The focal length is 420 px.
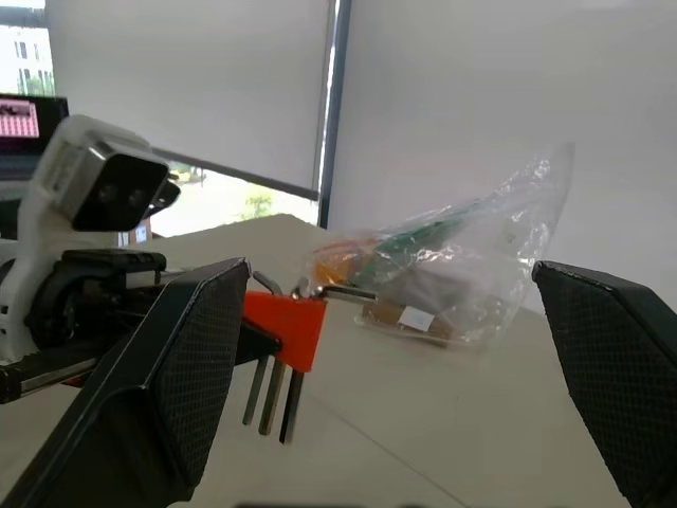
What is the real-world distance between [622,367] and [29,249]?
213 mm

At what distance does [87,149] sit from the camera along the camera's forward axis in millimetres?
174

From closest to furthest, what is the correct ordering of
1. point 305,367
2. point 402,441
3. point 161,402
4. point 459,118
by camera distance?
1. point 161,402
2. point 305,367
3. point 402,441
4. point 459,118

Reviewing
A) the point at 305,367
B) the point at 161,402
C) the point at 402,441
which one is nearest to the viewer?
the point at 161,402

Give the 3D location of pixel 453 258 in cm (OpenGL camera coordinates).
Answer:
(16.3, -0.7, -58.2)

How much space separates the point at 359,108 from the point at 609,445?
940 mm

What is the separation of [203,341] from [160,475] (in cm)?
2.2

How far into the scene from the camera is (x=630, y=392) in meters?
0.069

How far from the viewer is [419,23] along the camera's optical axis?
825mm

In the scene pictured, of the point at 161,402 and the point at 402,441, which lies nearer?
the point at 161,402

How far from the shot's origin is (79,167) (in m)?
0.175

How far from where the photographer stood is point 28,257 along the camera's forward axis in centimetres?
17.9

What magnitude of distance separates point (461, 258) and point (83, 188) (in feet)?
1.606

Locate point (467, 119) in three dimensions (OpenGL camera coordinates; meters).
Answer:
(0.260, 0.266, -0.828)

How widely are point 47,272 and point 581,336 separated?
0.203 meters

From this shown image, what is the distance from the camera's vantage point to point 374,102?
91.9 cm

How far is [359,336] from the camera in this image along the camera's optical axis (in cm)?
54.7

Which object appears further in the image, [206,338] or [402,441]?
[402,441]

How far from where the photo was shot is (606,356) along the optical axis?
0.075m

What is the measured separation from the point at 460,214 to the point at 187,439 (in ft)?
1.881

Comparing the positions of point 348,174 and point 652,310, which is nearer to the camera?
point 652,310

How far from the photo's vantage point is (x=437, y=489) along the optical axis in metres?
0.332

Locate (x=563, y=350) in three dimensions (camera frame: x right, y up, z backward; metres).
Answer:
(0.050, -0.021, -0.091)
